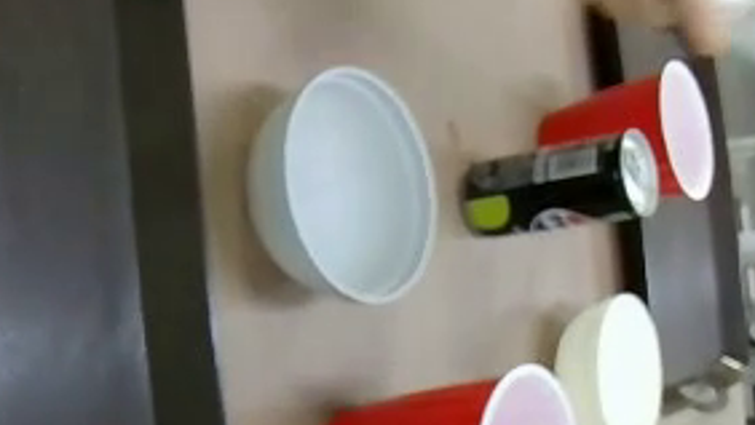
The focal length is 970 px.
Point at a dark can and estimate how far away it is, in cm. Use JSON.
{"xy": [566, 185], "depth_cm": 53.6}
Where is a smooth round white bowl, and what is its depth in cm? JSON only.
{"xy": [609, 372], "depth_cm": 65.9}
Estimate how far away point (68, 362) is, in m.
0.387
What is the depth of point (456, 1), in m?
0.613
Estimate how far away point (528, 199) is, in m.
0.559
